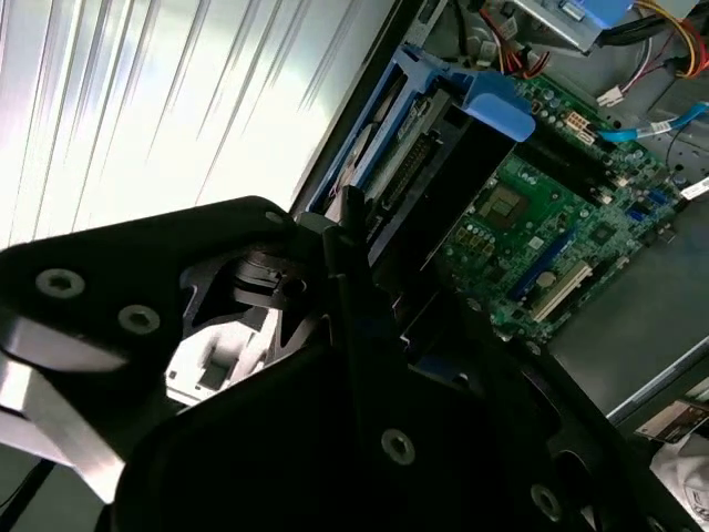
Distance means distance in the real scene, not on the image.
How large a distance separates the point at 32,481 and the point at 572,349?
1499 millimetres

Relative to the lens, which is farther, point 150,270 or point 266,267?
point 266,267

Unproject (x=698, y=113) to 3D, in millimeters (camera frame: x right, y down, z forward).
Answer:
(276, -120, 347)

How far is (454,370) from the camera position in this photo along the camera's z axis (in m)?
0.106

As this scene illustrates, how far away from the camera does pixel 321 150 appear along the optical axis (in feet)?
1.461

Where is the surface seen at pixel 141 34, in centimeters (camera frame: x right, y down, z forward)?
(-19.8, -21.4, 40.4)

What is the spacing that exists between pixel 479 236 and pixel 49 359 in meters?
0.444

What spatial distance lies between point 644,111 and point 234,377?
0.570 metres

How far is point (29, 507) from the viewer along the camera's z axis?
4.259 feet

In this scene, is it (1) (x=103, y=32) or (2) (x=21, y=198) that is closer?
(1) (x=103, y=32)

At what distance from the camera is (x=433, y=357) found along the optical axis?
0.119 meters

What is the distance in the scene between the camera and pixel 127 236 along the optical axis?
0.268ft

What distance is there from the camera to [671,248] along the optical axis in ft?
1.425

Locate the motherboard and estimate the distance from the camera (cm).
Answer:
(532, 232), 46.7 cm

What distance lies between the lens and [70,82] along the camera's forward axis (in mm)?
428

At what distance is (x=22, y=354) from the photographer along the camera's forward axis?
0.210ft

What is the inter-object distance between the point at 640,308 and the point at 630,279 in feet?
0.122

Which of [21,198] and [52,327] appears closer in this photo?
[52,327]
